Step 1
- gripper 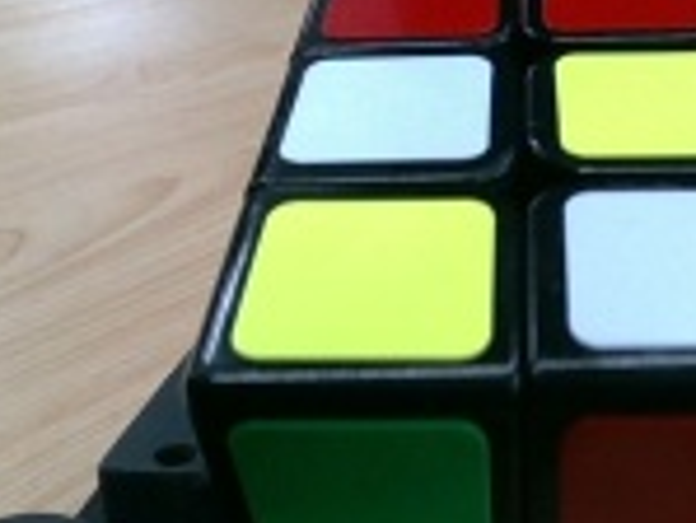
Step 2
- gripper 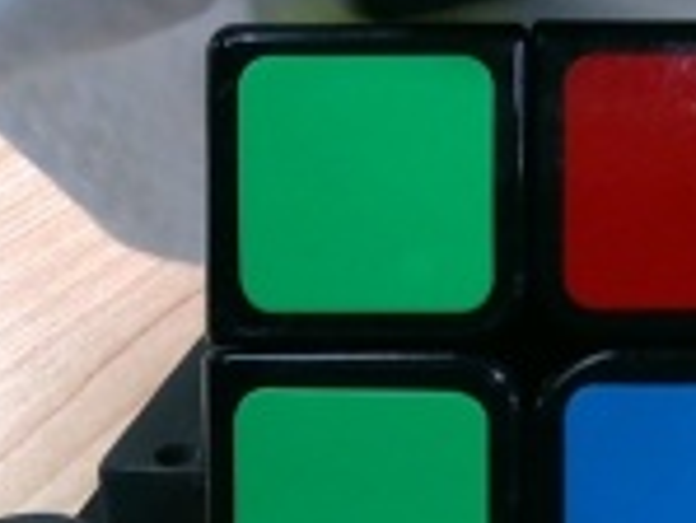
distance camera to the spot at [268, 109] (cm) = 6.9
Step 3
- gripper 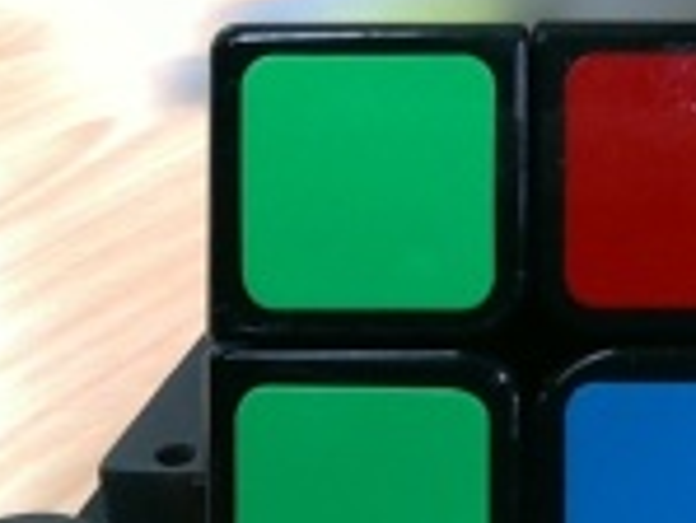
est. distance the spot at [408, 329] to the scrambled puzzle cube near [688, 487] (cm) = 2.2
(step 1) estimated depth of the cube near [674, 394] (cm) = 5.9
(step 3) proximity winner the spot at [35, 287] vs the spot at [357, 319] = spot at [357, 319]
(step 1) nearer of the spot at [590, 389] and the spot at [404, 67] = spot at [590, 389]
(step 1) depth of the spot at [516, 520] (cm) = 6.7
